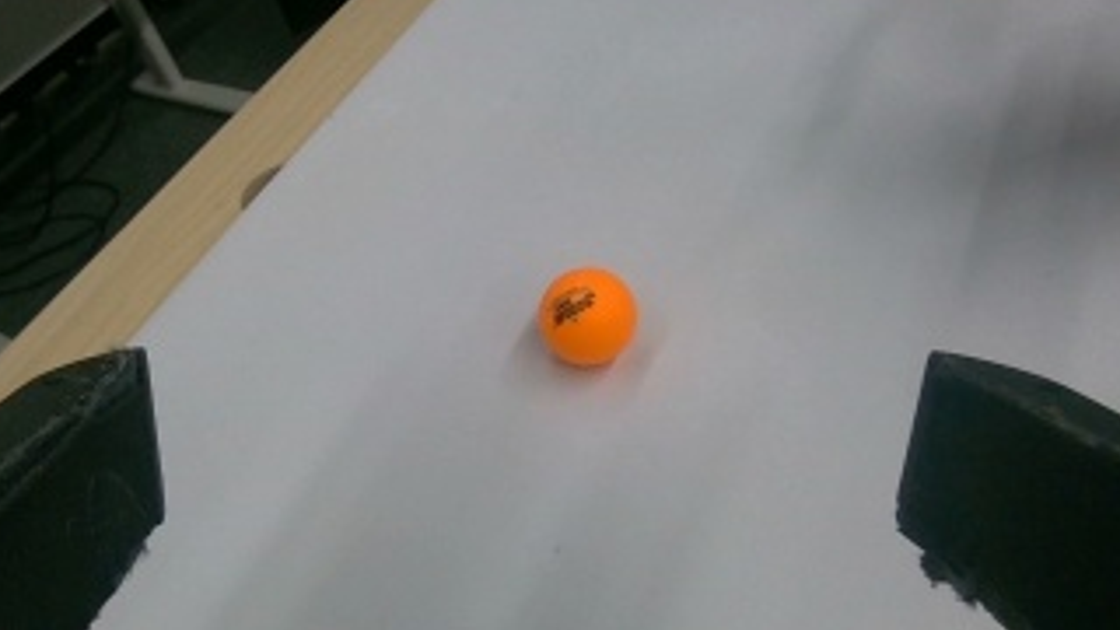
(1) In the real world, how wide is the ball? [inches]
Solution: 1.5 in
